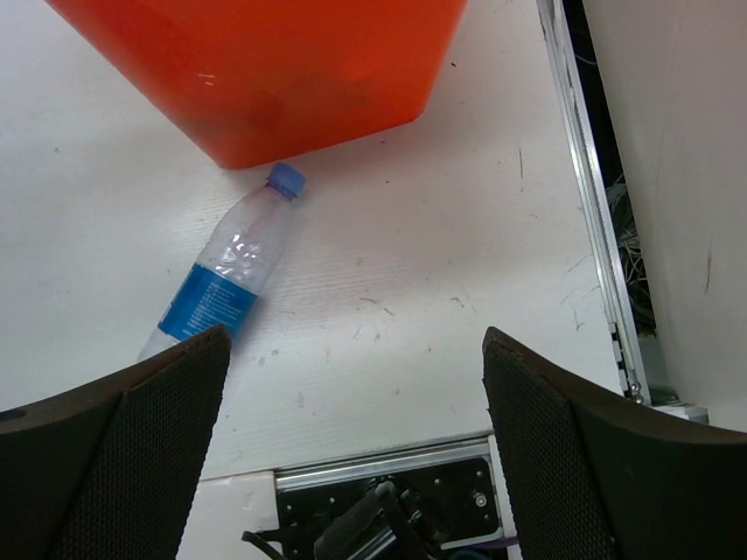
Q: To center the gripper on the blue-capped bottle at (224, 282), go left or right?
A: left
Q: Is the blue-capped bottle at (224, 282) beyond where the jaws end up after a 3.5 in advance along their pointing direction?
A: Yes.
